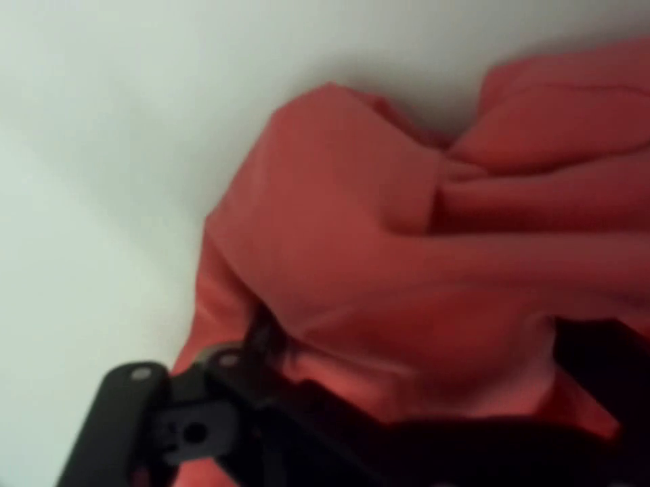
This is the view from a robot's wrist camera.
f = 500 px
camera range to point (577, 213) = 11.5 cm
camera range to point (516, 64) = 11.9 cm
camera range to point (367, 366) = 13.4 cm
